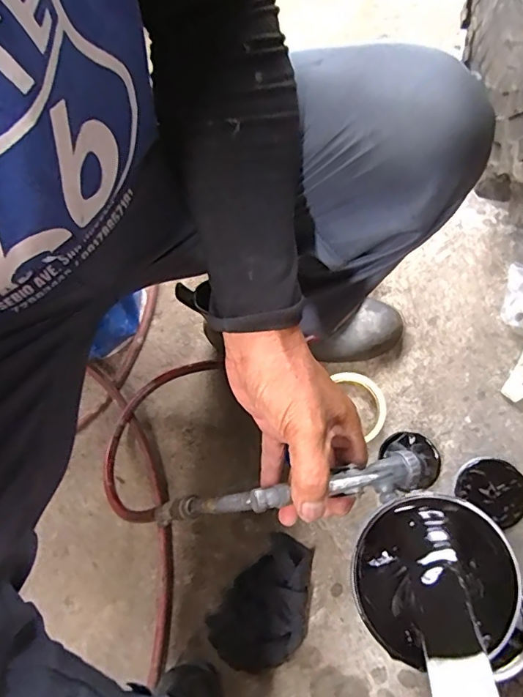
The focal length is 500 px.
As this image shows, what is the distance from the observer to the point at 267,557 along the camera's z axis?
0.61 metres

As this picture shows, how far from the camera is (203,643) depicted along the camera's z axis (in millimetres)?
604

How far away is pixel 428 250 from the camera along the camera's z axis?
28.01 inches

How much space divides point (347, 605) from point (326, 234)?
1.519ft

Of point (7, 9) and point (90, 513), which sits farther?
point (90, 513)

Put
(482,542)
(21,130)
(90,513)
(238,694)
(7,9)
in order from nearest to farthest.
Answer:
1. (7,9)
2. (21,130)
3. (482,542)
4. (238,694)
5. (90,513)

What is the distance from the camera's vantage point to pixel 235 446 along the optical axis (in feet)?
2.18

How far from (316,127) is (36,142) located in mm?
185

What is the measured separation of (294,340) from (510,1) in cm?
52.3

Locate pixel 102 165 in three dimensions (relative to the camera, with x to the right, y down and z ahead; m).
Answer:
(-0.087, -0.100, 0.271)

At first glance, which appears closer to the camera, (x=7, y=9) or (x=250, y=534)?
(x=7, y=9)

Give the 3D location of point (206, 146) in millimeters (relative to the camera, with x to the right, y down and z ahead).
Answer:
(-33, -124, 303)

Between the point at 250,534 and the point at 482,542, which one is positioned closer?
the point at 482,542

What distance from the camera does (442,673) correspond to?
0.20m

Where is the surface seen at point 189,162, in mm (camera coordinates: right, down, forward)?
(-46, -118, 315)

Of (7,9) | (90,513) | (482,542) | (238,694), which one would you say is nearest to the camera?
(7,9)

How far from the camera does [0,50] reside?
0.18 meters

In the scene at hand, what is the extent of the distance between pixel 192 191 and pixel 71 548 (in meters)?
0.55

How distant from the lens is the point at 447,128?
29.7cm

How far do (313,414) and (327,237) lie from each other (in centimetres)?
13.1

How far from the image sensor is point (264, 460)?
39.0 centimetres

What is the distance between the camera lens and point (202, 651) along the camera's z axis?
0.60m

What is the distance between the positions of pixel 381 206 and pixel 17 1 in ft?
0.73
